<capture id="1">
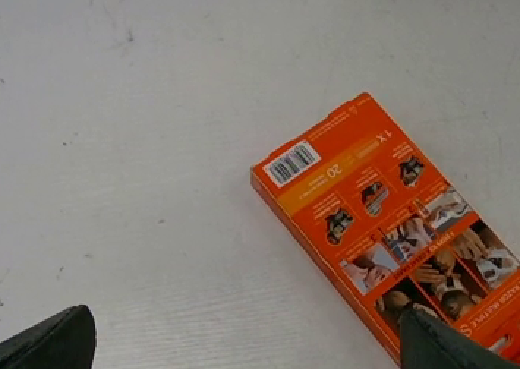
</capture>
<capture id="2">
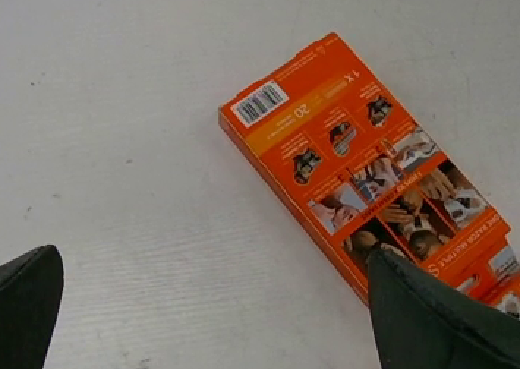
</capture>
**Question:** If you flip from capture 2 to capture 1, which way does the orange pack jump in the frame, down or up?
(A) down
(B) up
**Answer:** A

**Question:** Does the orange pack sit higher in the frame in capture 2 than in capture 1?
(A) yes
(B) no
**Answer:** A

